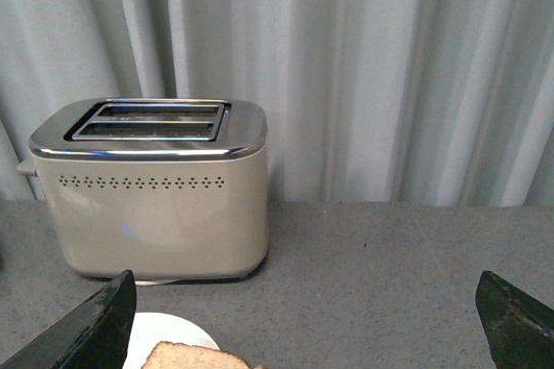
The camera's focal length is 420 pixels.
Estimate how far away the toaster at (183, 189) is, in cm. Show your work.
Physical size: about 23.8 cm
Opposite edges: (43, 189), (267, 189)
Apparent size = 267 - 43 = 224 px
Distance = focal length * physical size / apparent size = 420 * 23.8 / 224 = 44.6 cm
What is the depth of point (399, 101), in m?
0.577
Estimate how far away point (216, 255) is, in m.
0.474
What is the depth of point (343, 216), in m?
0.632
